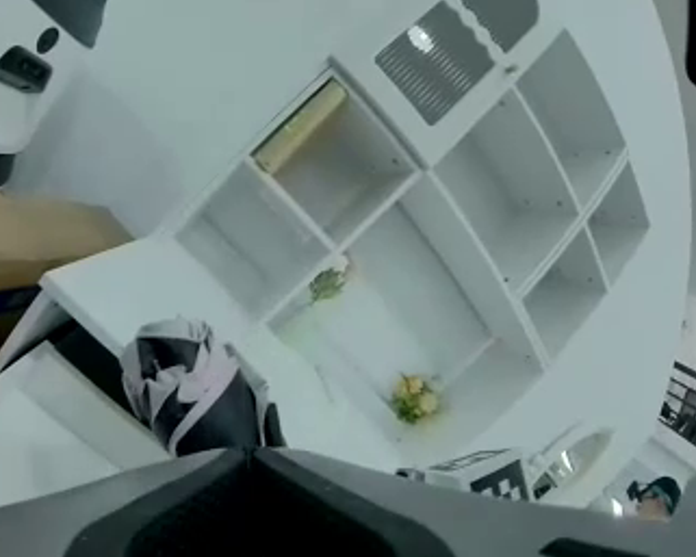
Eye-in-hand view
**Question:** So how far away from us is the white cubby shelf at column 465, row 196 in this picture, in meters?
**Answer:** 1.105 m.

**Question:** what depth is the spot at column 315, row 122 at
Give it in meters.
**Answer:** 0.674 m.

**Question:** Distance, the white cubby shelf at column 465, row 196 to the spot at column 172, row 189, in meters?
**Answer:** 0.926 m.

